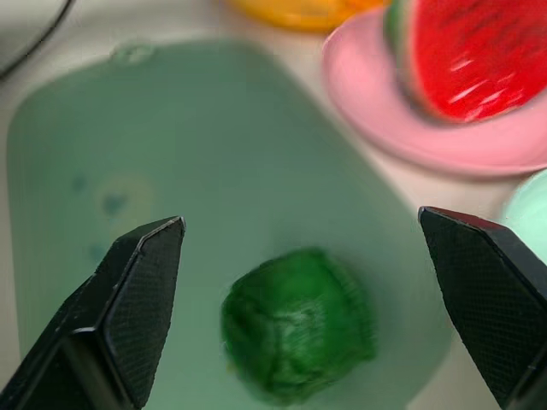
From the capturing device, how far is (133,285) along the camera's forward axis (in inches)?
2.58

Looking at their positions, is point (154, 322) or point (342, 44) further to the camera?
point (342, 44)

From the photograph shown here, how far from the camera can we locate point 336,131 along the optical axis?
236mm

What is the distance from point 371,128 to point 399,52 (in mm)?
53

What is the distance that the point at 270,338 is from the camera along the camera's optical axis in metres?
0.116

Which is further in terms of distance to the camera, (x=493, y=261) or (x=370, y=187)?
(x=370, y=187)

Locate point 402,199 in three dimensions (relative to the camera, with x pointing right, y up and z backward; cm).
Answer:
(7.8, 0.3, -20.0)

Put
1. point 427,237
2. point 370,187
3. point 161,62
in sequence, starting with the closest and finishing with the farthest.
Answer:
point 427,237 < point 370,187 < point 161,62

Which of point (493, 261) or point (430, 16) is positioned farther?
point (430, 16)

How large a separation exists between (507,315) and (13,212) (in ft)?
0.814

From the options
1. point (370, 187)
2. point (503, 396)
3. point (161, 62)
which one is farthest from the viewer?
point (161, 62)

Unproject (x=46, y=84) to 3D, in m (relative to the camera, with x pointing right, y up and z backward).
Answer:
(-0.185, 0.099, -0.276)

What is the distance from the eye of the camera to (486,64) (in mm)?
225

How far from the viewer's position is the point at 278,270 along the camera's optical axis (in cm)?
13.2

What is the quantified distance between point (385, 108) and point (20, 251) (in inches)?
9.90

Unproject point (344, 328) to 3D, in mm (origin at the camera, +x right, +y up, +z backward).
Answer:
(26, -44, -120)

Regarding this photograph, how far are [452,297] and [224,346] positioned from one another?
0.078 m

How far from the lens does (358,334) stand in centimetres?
12.3

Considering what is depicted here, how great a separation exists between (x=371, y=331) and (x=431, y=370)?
0.025 metres

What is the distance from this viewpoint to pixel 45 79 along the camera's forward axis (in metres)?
0.281

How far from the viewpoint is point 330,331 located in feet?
0.385

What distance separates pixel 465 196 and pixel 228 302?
15.4 centimetres

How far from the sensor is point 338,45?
290mm
